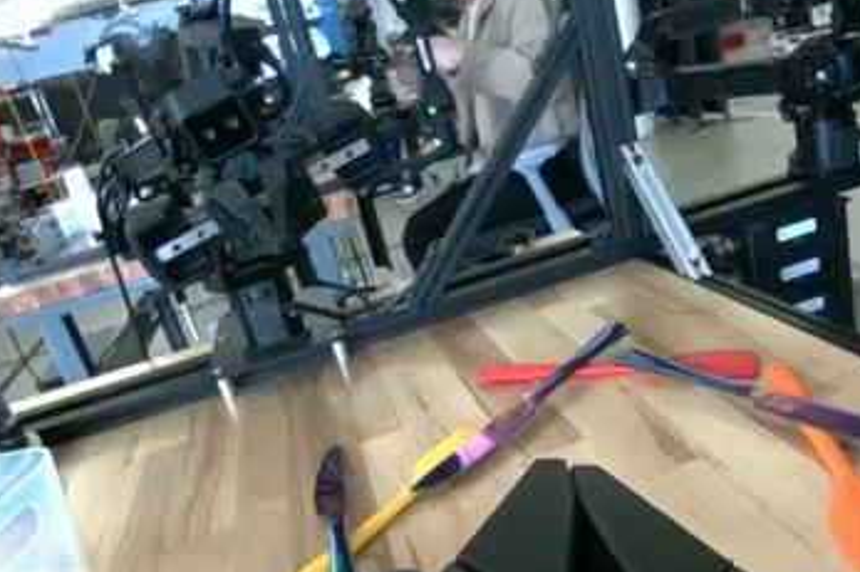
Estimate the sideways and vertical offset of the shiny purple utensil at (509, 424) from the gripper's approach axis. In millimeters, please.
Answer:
7 millimetres left; 140 millimetres down
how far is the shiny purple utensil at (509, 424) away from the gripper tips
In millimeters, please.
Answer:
approximately 377 millimetres
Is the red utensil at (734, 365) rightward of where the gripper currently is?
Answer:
yes
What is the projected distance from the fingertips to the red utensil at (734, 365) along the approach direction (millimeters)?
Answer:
approximately 374 millimetres
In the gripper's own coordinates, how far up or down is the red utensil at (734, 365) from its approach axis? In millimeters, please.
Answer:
110 millimetres down
